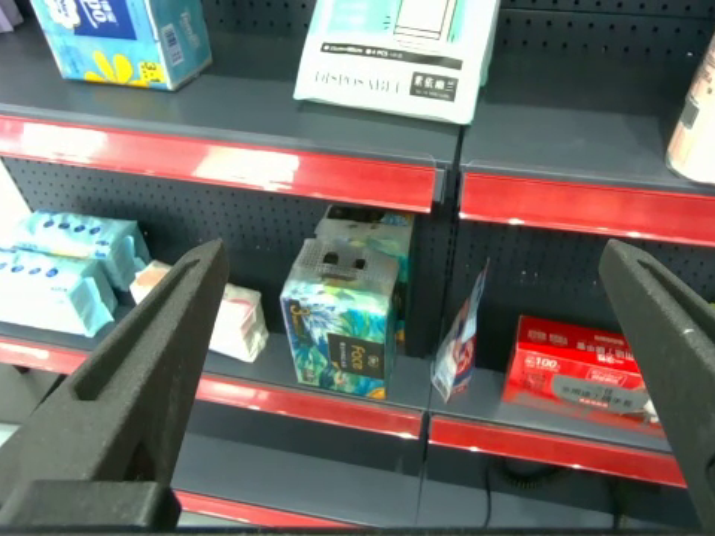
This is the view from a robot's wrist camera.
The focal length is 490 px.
Prompt: How far away from the viewer does the green box @ 344,313 sit? Report lengths in millimeters.
Response: I'd say 589 millimetres.

Prompt: From the camera's point of view, is point 629,463 or point 277,323 farther away?
Response: My answer is point 277,323.

Prompt: Roughly how far is the green box @ 344,313 from point 103,393 in the actual scene? Report lengths in millimeters.
Response: About 509 millimetres.

Prompt: Camera-to-red box @ 583,372 range? Report lengths in millimeters.
Response: I'd estimate 618 millimetres.

Prompt: For this image, determine the depth of point 505,212. Report lengths in millimeters.
Response: It's about 418 millimetres away.

Prompt: Can you tell if point 382,294 is closer to the camera than point 20,381?
Response: yes

Prompt: Please estimate how far point 629,463 lies from the red box @ 583,372. Report lengths in millimeters.
Response: I'd say 158 millimetres.

Prompt: Which of these is closer to the viewer: point 541,304 or point 103,393?
Response: The nearer one is point 103,393.

